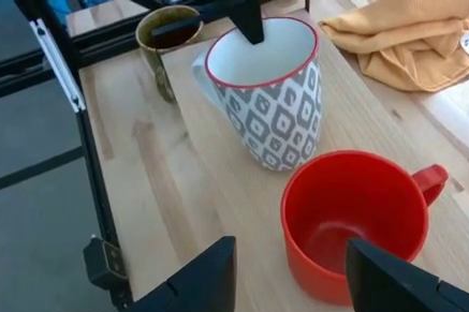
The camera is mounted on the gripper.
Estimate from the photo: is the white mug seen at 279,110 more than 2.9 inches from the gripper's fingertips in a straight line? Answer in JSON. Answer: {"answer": true}
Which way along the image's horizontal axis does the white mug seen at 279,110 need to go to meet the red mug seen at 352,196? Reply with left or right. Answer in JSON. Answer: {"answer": "right"}
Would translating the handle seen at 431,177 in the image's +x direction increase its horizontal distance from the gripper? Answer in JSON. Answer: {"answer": true}
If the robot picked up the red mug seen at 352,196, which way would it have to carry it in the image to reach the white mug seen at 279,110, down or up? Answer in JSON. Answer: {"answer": "up"}
